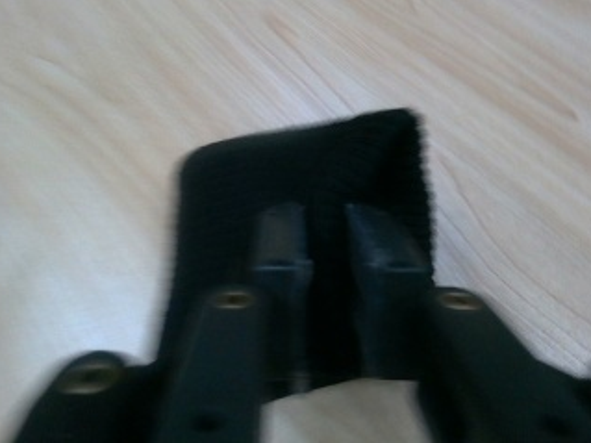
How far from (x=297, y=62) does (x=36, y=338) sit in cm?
16.7

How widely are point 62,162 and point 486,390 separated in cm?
19.3

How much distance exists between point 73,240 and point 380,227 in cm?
13.6

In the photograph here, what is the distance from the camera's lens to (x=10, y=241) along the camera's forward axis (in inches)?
6.65

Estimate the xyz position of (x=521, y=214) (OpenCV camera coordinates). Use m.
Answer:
(0.090, -0.003, 0.163)

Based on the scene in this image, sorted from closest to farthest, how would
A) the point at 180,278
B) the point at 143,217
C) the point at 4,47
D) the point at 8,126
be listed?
the point at 180,278 < the point at 143,217 < the point at 8,126 < the point at 4,47

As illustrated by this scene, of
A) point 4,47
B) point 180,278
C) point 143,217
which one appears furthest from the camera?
point 4,47

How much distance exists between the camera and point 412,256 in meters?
0.081

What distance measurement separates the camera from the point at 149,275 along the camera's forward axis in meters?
0.160

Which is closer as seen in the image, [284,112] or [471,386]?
[471,386]

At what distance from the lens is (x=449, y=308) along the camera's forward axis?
0.072 meters

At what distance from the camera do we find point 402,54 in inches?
7.74

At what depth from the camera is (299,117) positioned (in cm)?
18.6

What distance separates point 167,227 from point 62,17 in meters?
0.149

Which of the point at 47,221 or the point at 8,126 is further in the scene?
the point at 8,126

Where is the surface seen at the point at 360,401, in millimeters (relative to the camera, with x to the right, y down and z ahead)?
(22, 62, 140)

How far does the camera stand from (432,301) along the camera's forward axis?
0.074 m

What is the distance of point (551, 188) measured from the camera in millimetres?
166

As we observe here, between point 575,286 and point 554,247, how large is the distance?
0.016m

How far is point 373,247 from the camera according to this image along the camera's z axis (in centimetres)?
8.4

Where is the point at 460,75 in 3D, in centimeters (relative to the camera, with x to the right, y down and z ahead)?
(7.7, -6.9, 19.0)

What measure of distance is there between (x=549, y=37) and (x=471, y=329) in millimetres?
192

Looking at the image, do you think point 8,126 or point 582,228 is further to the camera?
point 8,126
